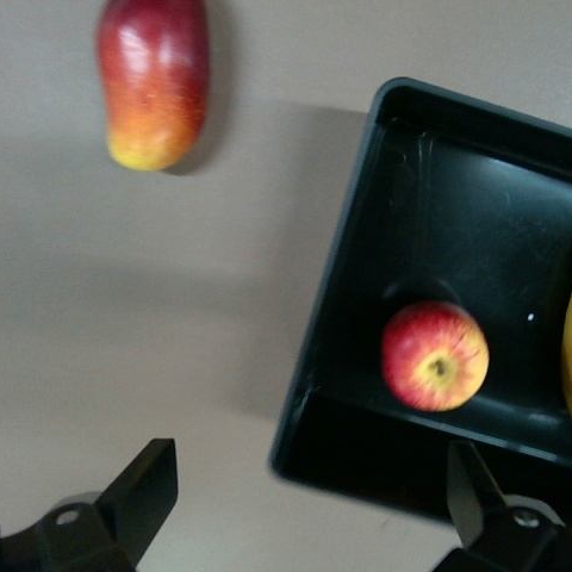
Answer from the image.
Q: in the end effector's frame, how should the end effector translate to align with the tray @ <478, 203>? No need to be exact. 0.11 m right, then 0.11 m up
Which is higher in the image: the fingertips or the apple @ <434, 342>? the apple @ <434, 342>
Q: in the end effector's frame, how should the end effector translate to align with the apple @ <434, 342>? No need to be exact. 0.07 m right, then 0.02 m up
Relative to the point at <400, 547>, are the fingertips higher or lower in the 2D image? higher
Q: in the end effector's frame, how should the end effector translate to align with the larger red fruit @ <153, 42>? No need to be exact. 0.10 m left, then 0.19 m up
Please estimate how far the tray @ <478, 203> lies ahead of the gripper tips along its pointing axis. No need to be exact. 0.18 m
